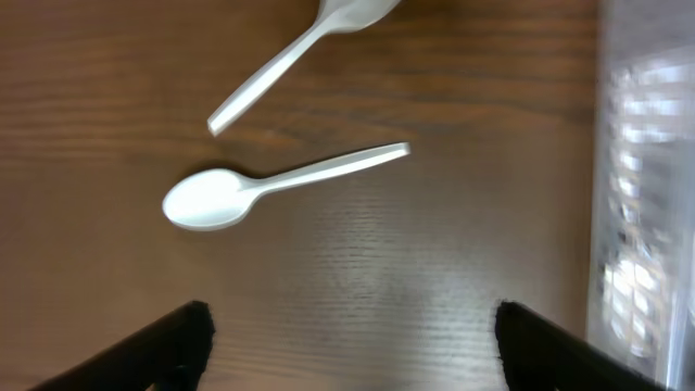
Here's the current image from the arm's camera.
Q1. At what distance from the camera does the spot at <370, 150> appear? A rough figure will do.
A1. About 9 inches.

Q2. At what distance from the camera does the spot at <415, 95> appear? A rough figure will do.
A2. About 9 inches.

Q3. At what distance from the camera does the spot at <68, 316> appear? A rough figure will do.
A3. About 12 inches.

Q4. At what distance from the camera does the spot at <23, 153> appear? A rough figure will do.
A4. About 11 inches.

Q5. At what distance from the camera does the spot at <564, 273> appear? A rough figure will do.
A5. About 9 inches.

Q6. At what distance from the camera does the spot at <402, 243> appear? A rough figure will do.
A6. About 9 inches.

